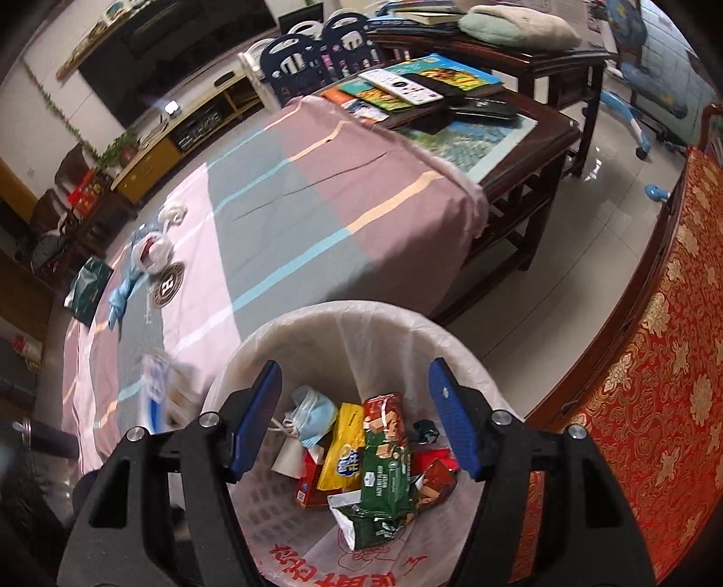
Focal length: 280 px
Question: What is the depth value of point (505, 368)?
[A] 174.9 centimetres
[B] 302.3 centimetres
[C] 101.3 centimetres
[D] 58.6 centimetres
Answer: [D]

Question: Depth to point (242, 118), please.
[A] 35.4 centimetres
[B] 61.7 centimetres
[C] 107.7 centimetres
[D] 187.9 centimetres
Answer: [D]

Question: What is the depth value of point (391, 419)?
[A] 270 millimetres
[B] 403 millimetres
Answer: [A]

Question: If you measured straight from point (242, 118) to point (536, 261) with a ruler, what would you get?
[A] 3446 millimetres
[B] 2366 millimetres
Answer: [B]

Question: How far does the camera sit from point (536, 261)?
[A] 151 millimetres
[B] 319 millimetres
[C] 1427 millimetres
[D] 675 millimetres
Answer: [D]

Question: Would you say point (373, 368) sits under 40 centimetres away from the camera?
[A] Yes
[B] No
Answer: [A]

